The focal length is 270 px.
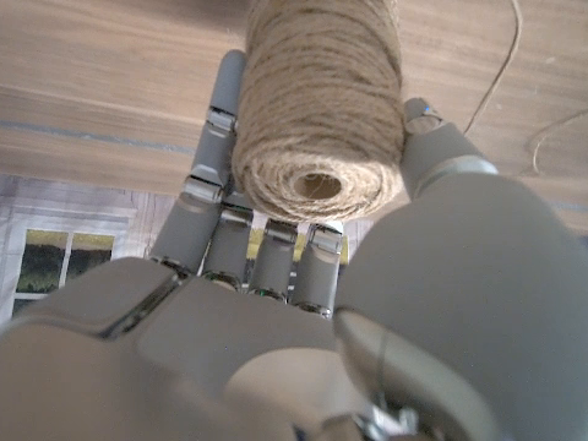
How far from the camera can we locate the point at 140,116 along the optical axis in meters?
0.25

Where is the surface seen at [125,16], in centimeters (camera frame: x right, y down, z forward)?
(-10.0, -11.1, 16.4)

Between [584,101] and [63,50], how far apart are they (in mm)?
355

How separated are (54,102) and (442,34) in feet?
1.00

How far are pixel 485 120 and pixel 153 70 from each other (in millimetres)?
250

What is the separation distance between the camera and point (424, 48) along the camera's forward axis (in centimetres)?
16.4

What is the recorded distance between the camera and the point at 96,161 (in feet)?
1.10

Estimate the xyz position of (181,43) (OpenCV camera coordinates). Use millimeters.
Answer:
(-72, -104, 177)

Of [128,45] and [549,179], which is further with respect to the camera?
[549,179]

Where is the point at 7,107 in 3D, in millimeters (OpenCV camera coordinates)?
(-264, -96, 253)

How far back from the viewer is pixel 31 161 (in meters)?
0.35

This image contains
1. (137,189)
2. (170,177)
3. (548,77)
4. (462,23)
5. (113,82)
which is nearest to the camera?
(462,23)

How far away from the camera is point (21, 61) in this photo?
0.664 ft

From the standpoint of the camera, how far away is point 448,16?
14.7cm

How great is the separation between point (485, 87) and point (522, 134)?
0.07 m

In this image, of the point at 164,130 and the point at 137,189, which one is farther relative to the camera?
the point at 137,189

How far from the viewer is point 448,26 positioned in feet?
0.50

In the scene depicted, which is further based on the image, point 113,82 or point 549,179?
point 549,179

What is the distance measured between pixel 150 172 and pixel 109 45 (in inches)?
7.29

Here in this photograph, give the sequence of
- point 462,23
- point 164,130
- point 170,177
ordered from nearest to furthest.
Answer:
point 462,23
point 164,130
point 170,177

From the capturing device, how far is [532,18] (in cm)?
14.4

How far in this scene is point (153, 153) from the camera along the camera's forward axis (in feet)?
1.01
